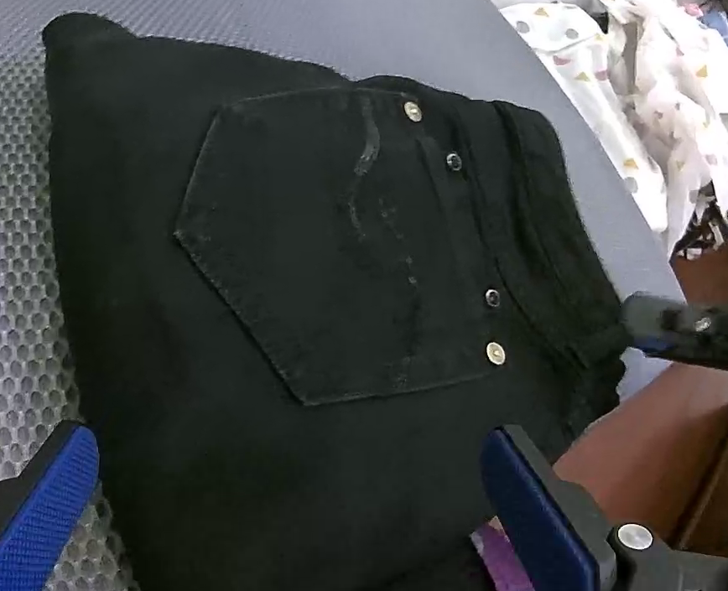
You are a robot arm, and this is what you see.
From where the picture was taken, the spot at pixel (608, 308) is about 246mm away.
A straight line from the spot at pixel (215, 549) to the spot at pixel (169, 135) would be 125mm long.
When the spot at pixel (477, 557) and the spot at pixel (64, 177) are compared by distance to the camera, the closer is the spot at pixel (64, 177).
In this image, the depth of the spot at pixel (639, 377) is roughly 361mm.
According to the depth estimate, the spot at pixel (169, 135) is 149mm from the camera.
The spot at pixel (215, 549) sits 124mm from the camera.
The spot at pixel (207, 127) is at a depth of 156mm.
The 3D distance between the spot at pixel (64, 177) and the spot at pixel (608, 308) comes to 249mm.
